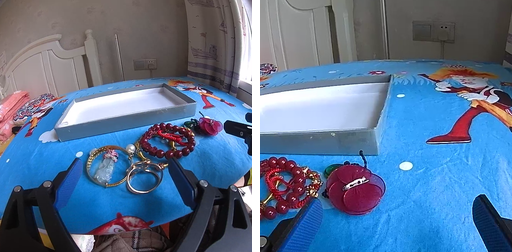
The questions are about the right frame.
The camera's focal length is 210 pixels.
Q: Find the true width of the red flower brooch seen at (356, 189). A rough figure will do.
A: ~0.04 m
